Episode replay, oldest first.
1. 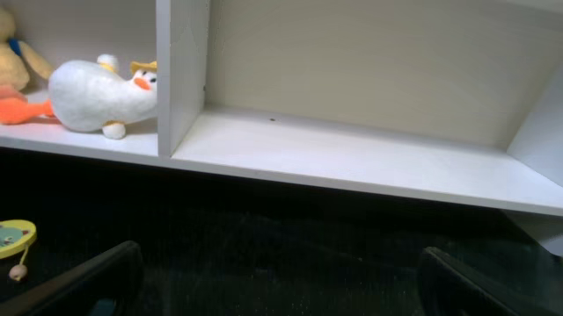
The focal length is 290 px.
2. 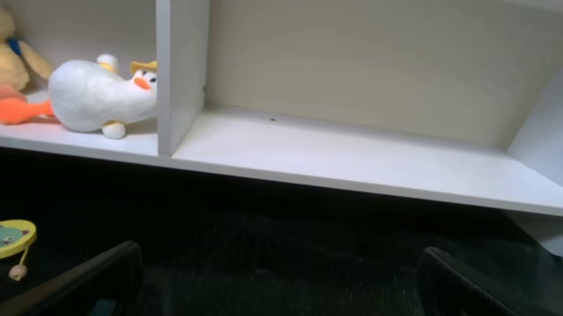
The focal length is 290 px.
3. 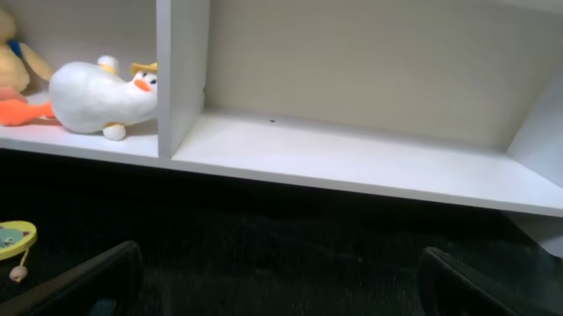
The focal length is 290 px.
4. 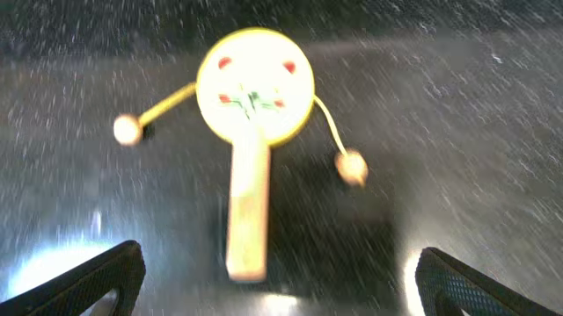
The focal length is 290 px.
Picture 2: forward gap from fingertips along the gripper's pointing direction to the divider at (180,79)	227 millimeters.
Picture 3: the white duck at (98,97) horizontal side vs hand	Left.
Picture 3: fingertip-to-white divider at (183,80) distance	262 millimeters.
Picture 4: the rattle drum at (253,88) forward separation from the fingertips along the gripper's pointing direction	40 millimeters.
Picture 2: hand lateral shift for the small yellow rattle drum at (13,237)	Left: 250 millimeters.
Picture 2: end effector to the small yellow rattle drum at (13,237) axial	123 millimeters.
